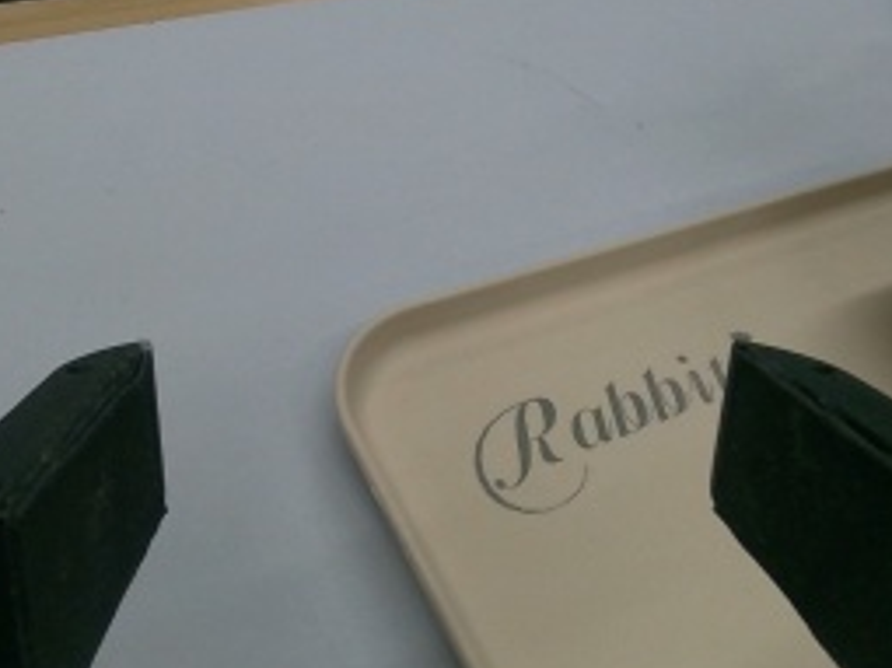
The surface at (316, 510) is 0.0cm above the work surface.
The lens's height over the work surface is 16.5cm.
